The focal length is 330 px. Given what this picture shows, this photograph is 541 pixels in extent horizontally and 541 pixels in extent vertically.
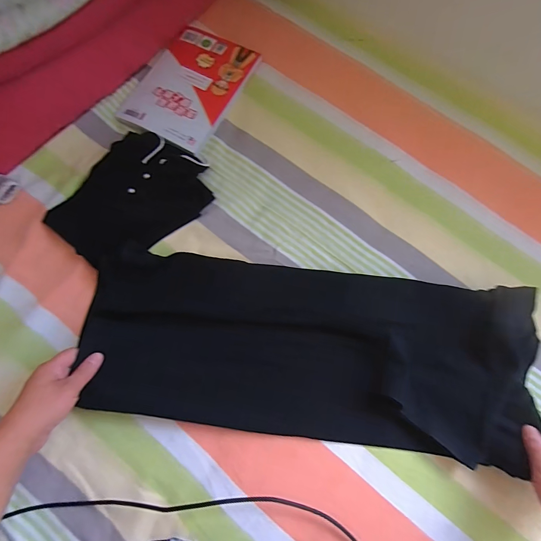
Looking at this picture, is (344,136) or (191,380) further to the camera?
(344,136)

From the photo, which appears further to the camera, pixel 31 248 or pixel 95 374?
pixel 31 248

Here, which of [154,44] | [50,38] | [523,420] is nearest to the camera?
[523,420]

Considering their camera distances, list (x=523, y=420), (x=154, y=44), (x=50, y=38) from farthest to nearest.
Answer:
(x=154, y=44) → (x=50, y=38) → (x=523, y=420)

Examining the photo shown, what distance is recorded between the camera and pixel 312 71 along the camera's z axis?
655 millimetres

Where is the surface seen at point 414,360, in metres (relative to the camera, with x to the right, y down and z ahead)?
(0.211, 0.131, 0.475)

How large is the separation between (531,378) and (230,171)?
56.6 cm

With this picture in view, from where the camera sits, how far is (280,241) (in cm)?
52.7

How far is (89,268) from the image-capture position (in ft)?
1.65

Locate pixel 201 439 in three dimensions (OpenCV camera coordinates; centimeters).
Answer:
(-9.7, 24.0, 46.0)

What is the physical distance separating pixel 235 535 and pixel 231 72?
73.3cm

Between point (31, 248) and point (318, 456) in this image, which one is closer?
point (318, 456)

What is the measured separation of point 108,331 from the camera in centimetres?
46.4

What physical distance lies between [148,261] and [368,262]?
34.6 centimetres

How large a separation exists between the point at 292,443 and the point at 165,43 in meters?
0.74

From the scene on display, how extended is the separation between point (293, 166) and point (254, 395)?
385mm

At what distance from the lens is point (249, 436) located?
18.28 inches

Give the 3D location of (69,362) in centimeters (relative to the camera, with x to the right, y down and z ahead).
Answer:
(-26.7, 12.3, 43.2)

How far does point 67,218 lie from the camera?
518 millimetres

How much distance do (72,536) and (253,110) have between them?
0.70 m

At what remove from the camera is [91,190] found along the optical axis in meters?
0.52

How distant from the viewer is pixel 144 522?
424mm

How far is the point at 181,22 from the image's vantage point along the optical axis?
624mm
